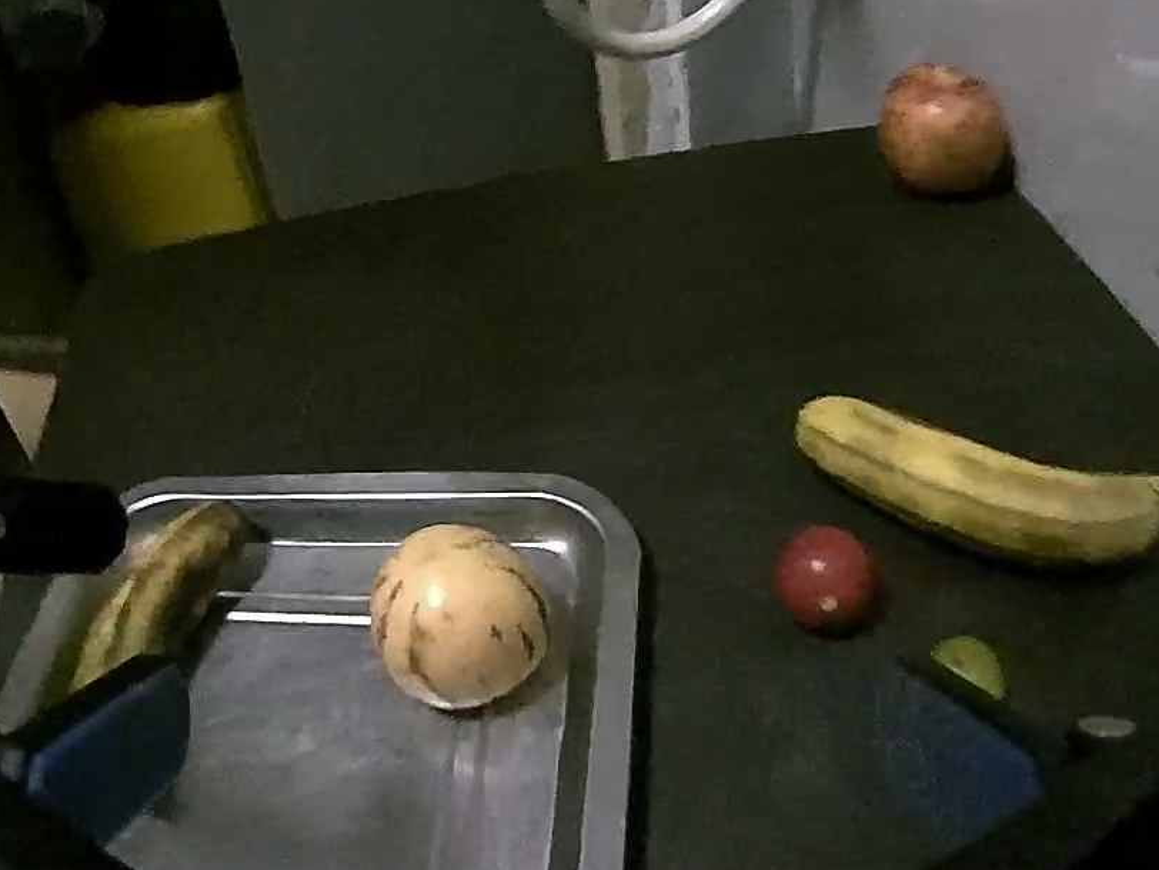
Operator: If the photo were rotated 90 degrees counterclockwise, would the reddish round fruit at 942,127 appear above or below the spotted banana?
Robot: above
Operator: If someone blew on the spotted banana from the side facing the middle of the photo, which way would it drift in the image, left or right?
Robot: left
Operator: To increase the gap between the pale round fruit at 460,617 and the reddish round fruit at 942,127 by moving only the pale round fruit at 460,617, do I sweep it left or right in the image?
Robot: left
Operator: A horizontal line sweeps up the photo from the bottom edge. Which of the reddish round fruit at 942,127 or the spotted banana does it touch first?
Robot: the spotted banana
